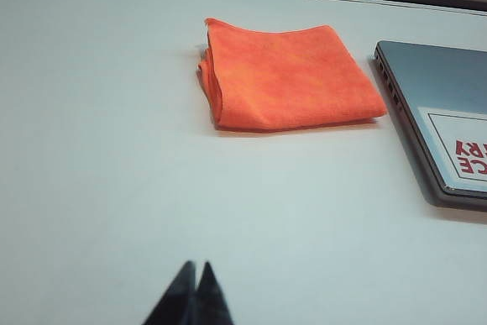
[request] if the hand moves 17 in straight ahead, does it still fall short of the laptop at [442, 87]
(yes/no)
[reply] no
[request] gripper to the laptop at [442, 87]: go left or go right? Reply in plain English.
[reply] Right, judging by the image.
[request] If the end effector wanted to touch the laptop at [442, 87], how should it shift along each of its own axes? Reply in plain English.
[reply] Shift 8.1 in to the right, 2.7 in down and 10.9 in forward.
